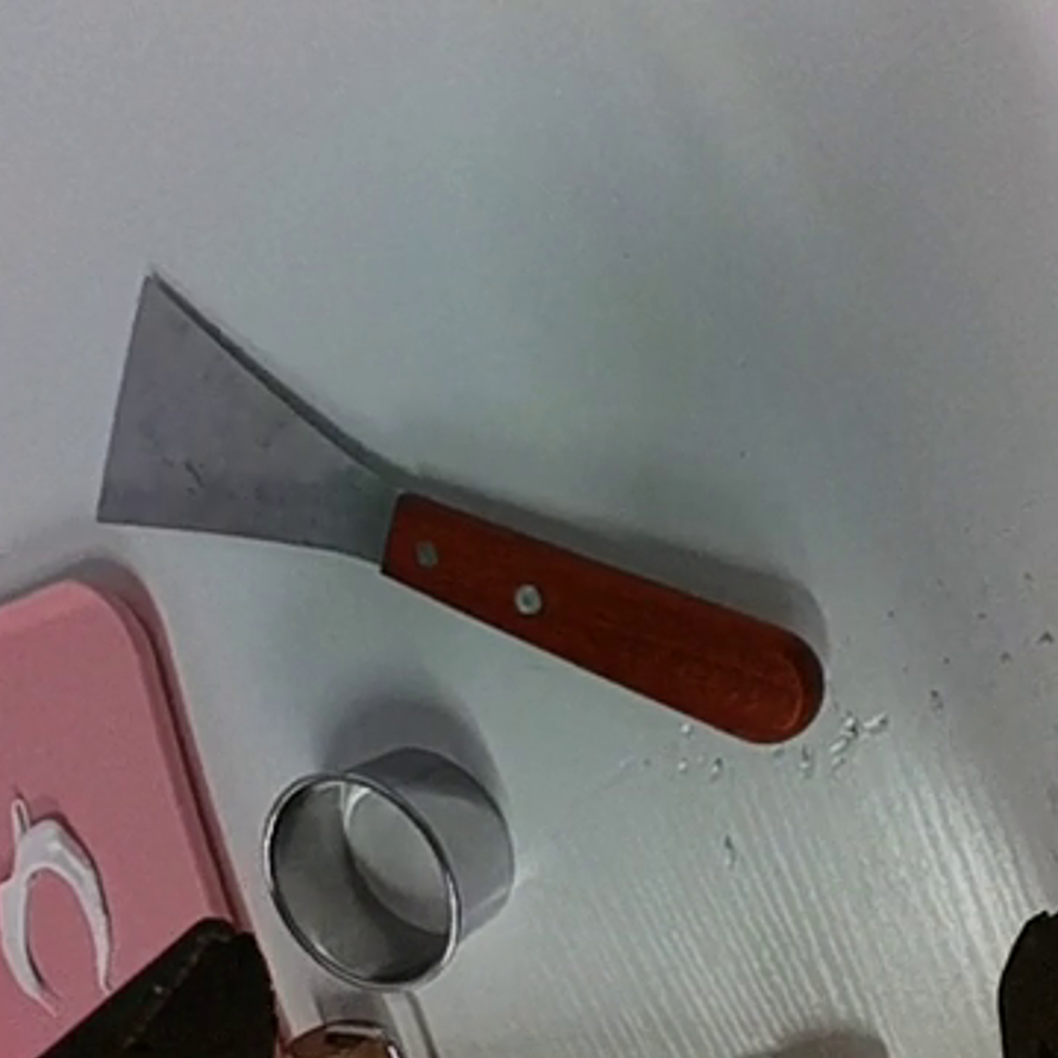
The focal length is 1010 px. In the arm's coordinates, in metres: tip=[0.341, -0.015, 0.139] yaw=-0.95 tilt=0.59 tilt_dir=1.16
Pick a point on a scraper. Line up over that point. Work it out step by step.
Scraper: at (462, 553)
Where the gripper would land: (852, 711)
Gap right in the image ≈ -0.091 m
Gap up in the image ≈ 0.036 m
Image right, in the arm's axes = (cos(yaw), sin(yaw)) = (cos(-0.95), sin(-0.95)) = (0.582, -0.813)
Image up, in the arm's axes = (-sin(yaw), cos(yaw)) = (0.813, 0.582)
Move = gap right · image right + gap up · image up = -0.091 · (0.582, -0.813) + 0.036 · (0.813, 0.582) = (-0.024, 0.095) m
Goal = tip + move = (0.341, -0.015) + (-0.024, 0.095) = (0.317, 0.080) m
Distance to move = √((-0.024)² + 0.095²) = 0.098 m
Already lined up (within 0.02 m)? 0.098 ≥ 0.02, so no
